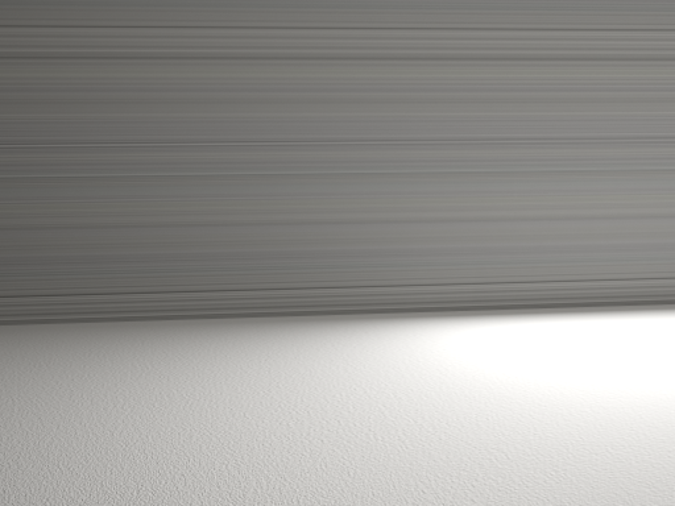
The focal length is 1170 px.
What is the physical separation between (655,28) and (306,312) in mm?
1546

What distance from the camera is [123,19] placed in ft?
12.2

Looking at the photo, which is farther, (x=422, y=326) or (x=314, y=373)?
(x=422, y=326)

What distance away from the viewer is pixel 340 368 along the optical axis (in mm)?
3244

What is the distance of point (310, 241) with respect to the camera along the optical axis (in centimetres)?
393

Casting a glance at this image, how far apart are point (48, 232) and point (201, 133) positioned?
59 centimetres

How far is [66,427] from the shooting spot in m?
2.69

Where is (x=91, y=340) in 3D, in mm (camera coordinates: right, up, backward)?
(-759, -271, -3591)

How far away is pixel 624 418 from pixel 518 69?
1.57 metres

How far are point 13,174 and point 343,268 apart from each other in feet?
3.69

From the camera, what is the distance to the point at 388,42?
3877 millimetres

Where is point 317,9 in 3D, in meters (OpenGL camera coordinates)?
(-0.07, 0.80, -3.83)

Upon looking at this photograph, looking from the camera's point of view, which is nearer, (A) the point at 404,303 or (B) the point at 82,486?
(B) the point at 82,486

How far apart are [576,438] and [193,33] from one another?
191 cm

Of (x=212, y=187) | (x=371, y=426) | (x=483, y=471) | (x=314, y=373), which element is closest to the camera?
(x=483, y=471)

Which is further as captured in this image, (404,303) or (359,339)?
(404,303)

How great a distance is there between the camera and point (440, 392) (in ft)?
9.83

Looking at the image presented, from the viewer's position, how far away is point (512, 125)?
3987mm

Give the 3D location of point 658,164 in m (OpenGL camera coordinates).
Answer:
(1.12, 0.31, -4.09)

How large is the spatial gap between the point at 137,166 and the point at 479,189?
116 cm

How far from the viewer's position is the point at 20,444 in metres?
2.56

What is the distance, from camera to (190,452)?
251cm

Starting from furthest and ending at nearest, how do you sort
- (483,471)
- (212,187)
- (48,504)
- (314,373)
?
1. (212,187)
2. (314,373)
3. (483,471)
4. (48,504)
